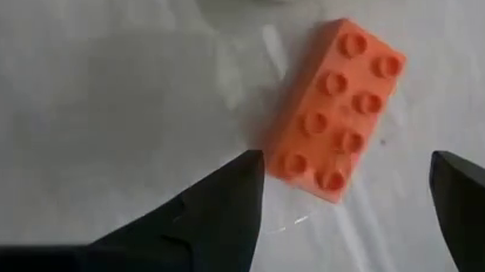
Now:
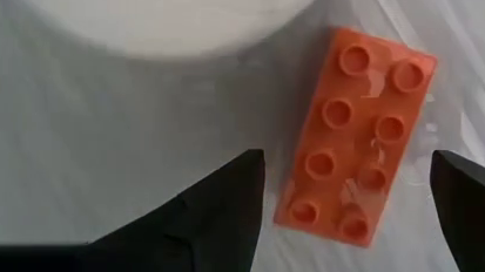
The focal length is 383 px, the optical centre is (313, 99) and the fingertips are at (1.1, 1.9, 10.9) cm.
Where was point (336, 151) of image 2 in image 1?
[331, 113]
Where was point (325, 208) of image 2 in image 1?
[314, 161]
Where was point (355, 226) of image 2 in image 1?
[333, 181]
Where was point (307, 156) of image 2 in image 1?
[307, 115]
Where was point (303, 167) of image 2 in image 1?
[302, 123]
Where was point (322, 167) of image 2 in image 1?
[318, 124]
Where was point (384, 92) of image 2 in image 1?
[371, 74]
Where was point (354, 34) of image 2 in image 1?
[358, 27]
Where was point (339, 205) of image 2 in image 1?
[325, 160]
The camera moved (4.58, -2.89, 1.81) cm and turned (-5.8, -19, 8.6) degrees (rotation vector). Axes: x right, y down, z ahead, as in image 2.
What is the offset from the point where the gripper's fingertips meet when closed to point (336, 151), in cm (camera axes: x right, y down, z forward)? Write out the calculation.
Same point in image 1: (331, 113)
Lens distortion: small
Without the rotation = (331, 113) rotated by (5.8, 19, -8.6) degrees = (464, 60)
Shift in x = 464 - 336 = 128 px
Pixels from centre = 464 - 313 = 151 px
Depth = (focal length · move right - pixels from centre · move ahead) / shift = (383 · 4.58 - 151 · 1.81) / 128 = (1754.14 - 273.31) / 128 = 1480.83 / 128 = 11.6 cm
Right of the camera = (x - centre x) · depth / focal length = (336 - 313) · 11.6 / 383 = 0.7 cm
Down from the camera = (y - centre y) · depth / focal length = (151 - 99) · 11.6 / 383 = 1.6 cm
Offset = (right, down, depth) - fingertips = (0.7, 1.6, 11.6) - (1.1, 1.9, 10.9) = (-0.4, -0.3, 0.7) cm
Between the fingers? maybe
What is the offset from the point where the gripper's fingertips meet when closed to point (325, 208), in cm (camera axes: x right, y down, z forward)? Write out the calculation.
Same point in image 1: (314, 161)
Lens distortion: small
Without the rotation = (314, 161) rotated by (5.8, 19, -8.6) degrees = (452, 113)
Shift in x = 452 - 325 = 127 px
Pixels from centre = 452 - 313 = 139 px
Depth = (focal length · move right - pixels from centre · move ahead) / shift = (383 · 4.58 - 139 · 1.81) / 127 = (1754.14 - 251.59) / 127 = 1502.55 / 127 = 11.8 cm
Right of the camera = (x - centre x) · depth / focal length = (325 - 313) · 11.8 / 383 = 0.4 cm
Down from the camera = (y - centre y) · depth / focal length = (208 - 99) · 11.8 / 383 = 3.4 cm
Offset = (right, down, depth) - fingertips = (0.4, 3.4, 11.8) - (1.1, 1.9, 10.9) = (-0.7, 1.5, 0.9) cm
Between the fingers? maybe
